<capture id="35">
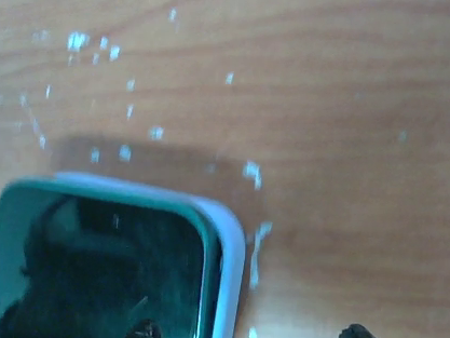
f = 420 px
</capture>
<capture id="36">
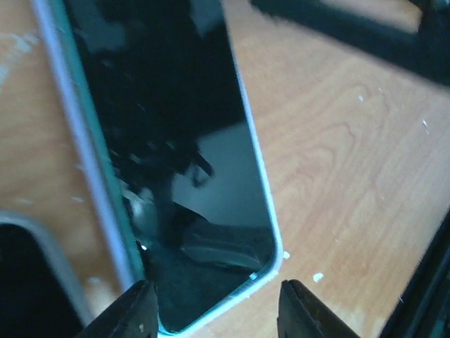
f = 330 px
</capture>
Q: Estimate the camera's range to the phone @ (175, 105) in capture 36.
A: around 0.128 metres
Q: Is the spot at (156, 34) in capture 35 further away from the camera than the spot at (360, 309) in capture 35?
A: yes
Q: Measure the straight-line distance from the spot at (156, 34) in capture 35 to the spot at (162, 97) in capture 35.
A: around 0.020 metres
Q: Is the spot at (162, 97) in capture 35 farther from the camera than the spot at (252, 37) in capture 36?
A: no
